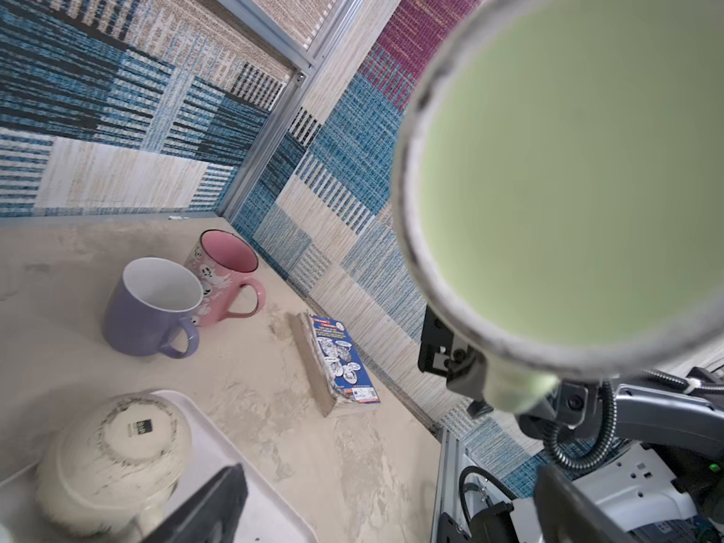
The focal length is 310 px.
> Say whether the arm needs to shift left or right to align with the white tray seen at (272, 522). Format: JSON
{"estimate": "left"}
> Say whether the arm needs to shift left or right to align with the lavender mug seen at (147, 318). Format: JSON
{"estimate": "left"}
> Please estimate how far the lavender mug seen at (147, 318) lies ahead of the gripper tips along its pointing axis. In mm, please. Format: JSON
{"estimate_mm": 231}
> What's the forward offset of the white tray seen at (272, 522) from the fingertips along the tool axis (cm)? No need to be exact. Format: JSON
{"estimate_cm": 13}
